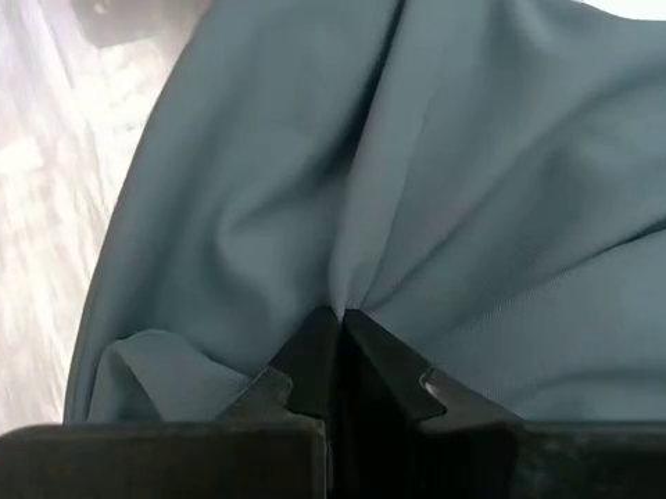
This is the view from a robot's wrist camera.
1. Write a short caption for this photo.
Gripper pinching a piece of fabric
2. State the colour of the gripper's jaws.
The gripper's jaws are black.
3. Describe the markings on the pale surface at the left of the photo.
The pale surface has streaky, wood-grain-like markings.
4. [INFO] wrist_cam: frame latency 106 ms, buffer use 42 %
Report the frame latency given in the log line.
The frame latency is 106 ms.
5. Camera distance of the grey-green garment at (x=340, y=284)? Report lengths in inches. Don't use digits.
Four inches.
